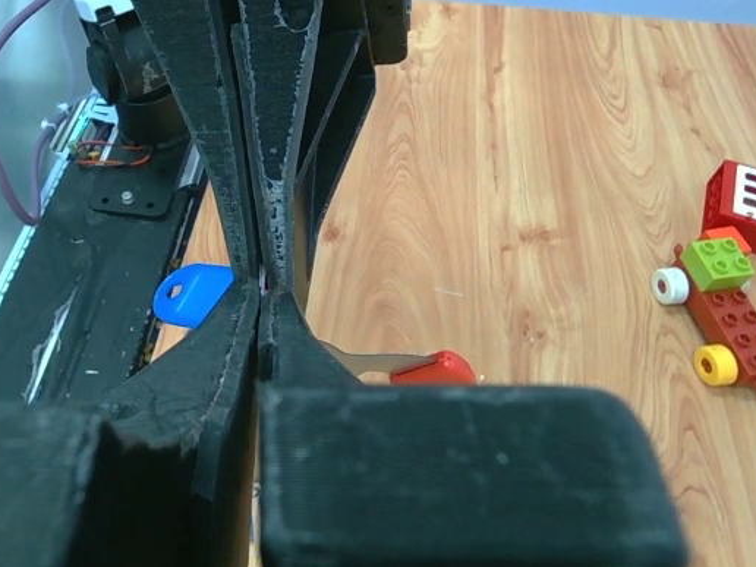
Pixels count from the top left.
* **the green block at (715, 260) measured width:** 4.1cm
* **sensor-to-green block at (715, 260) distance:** 44.3cm
